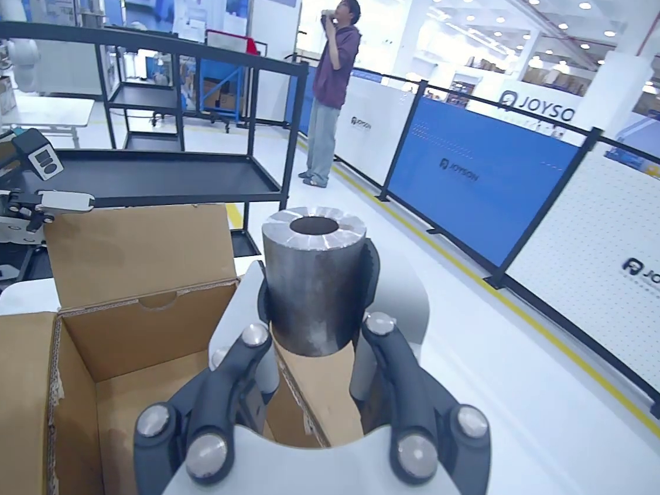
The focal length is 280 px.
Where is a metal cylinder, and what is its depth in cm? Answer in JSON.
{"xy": [311, 246], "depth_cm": 8.9}
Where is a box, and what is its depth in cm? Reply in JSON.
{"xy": [54, 391], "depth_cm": 26.2}
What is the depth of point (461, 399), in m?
1.230
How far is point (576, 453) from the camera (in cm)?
110.8
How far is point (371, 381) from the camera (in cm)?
8.4
